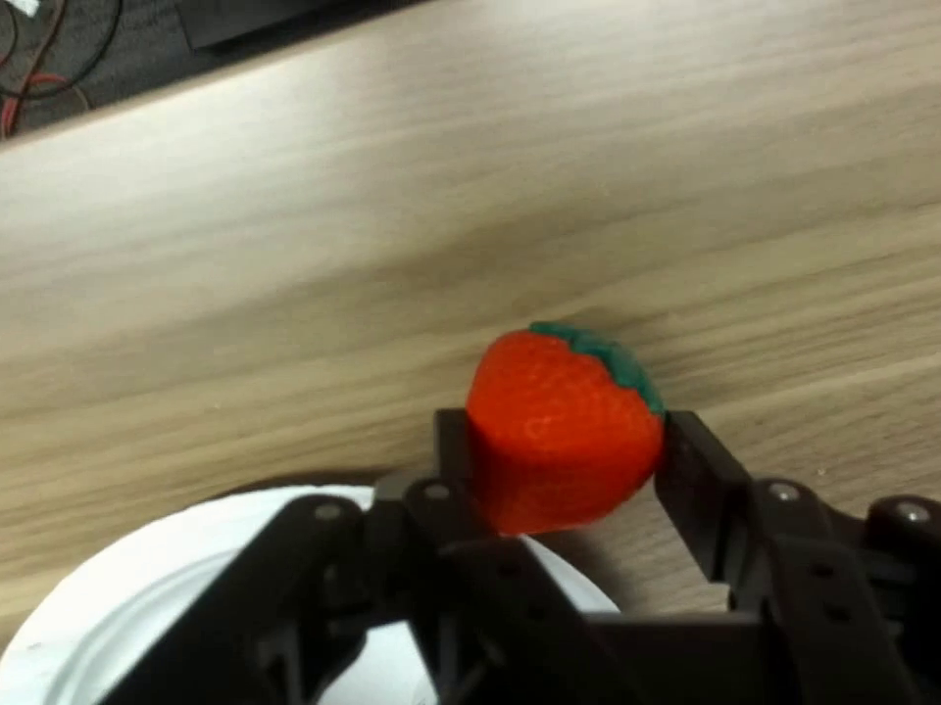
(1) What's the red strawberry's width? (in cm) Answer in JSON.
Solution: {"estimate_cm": 4.2}
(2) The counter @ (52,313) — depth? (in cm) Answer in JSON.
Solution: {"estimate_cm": 20.2}
